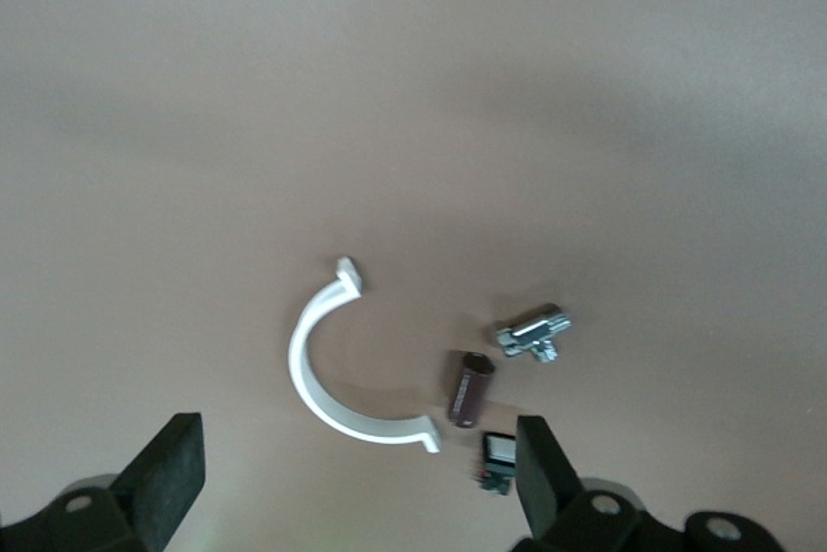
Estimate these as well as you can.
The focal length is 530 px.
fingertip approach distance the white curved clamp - 30.9 centimeters
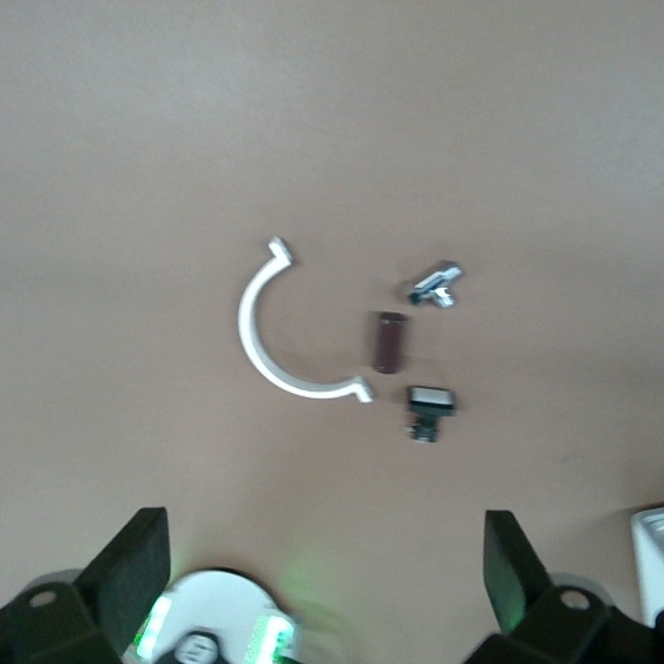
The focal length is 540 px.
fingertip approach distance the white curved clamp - 41.8 centimeters
